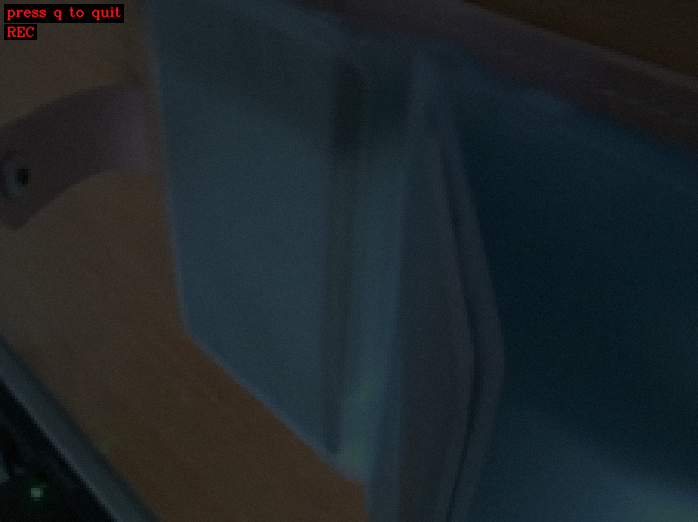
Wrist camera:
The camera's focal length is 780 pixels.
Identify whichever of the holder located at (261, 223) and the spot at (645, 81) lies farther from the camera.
the holder located at (261, 223)
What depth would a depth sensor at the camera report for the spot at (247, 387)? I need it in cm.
~18.2 cm
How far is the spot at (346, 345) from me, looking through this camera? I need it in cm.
~14.2 cm
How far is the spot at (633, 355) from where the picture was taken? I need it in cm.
~9.7 cm
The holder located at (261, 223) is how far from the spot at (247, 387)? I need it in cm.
~5.1 cm
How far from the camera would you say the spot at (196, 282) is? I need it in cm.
~17.7 cm
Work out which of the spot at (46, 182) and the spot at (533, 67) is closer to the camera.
the spot at (533, 67)
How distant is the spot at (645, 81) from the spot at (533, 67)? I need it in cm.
~1.5 cm
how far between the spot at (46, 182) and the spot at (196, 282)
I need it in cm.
~4.0 cm
